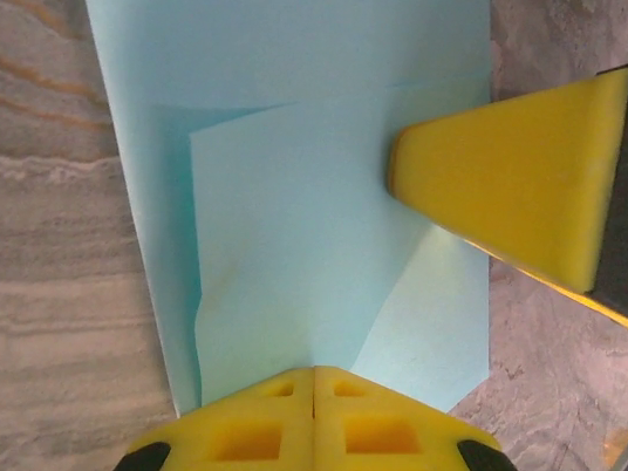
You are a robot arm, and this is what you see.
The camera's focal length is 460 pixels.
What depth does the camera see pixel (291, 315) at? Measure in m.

around 0.088 meters

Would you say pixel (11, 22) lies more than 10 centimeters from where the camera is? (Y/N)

N

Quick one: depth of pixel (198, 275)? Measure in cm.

around 7.3 centimeters

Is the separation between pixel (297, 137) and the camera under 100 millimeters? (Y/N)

Y

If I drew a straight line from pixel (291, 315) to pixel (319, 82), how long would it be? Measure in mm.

around 43 millimeters

